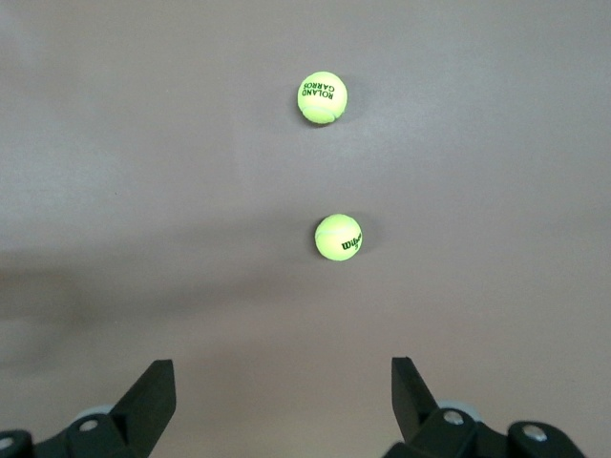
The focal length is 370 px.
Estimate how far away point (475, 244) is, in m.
0.573
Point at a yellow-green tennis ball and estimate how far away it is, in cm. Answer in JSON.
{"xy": [323, 93], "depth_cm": 47.8}
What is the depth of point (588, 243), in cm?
56.8
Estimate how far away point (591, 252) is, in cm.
57.0
